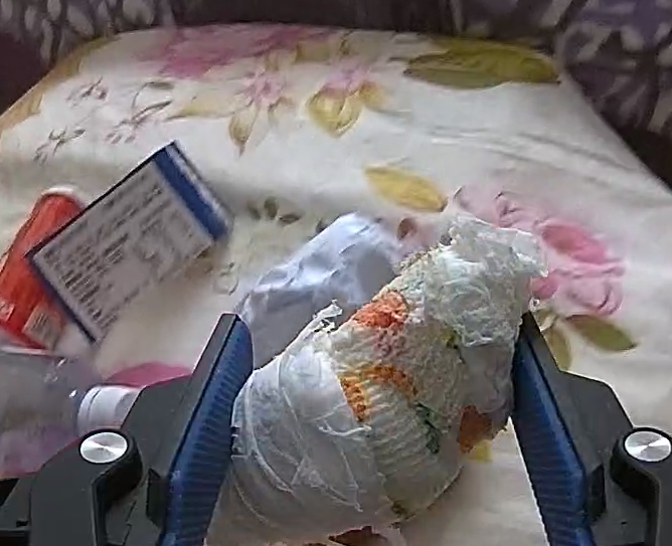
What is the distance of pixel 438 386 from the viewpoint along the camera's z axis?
100mm

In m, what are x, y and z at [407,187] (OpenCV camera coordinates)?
(0.037, -0.044, 0.318)

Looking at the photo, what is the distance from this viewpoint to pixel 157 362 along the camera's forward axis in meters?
0.29

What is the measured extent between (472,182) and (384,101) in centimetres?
9.2

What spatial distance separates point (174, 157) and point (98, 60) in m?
0.27

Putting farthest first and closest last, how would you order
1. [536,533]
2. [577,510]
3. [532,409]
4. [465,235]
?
[536,533] → [465,235] → [532,409] → [577,510]

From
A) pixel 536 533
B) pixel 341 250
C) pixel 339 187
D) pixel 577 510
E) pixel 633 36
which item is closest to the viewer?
pixel 577 510

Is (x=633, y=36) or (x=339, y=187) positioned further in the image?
(x=633, y=36)

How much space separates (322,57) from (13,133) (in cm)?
26.5

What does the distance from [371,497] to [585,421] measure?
36mm

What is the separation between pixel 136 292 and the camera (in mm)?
301

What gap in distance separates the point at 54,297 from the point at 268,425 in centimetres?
22.6

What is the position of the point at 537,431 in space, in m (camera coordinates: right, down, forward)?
(0.031, 0.026, 0.092)

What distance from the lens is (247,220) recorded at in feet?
1.09

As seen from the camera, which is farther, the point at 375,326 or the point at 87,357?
the point at 87,357

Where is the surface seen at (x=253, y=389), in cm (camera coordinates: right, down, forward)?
(-1.4, 2.0, 10.5)

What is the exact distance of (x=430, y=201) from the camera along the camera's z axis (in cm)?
30.8

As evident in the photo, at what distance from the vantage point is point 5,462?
0.27 metres

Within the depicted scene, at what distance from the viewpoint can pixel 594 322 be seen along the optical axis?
24.6cm

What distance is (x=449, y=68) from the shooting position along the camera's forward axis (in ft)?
1.26

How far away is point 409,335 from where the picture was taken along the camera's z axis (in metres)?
0.10
